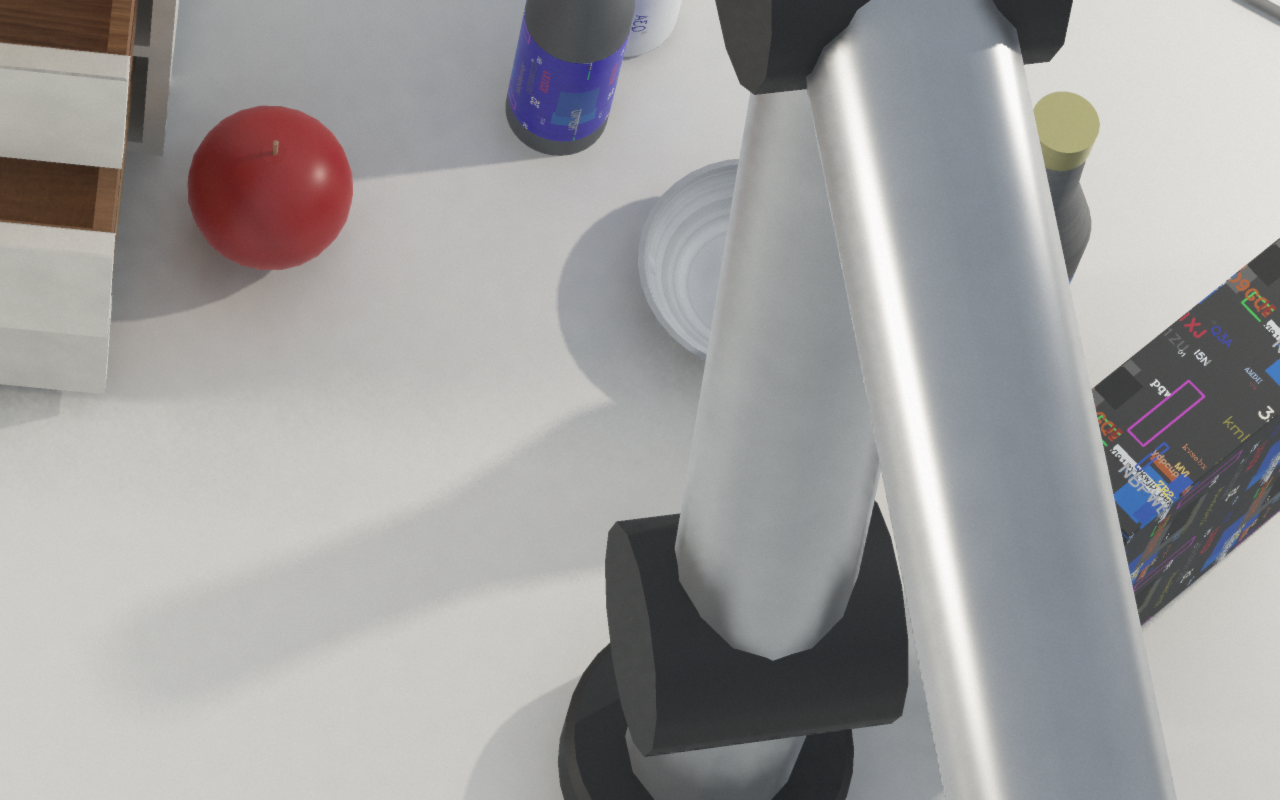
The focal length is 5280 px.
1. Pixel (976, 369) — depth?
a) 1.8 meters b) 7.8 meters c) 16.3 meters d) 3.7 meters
a) 1.8 meters
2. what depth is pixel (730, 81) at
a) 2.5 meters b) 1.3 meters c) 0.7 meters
a) 2.5 meters
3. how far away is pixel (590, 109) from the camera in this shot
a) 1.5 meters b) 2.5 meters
b) 2.5 meters
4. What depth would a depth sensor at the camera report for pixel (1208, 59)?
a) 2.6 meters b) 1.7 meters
a) 2.6 meters
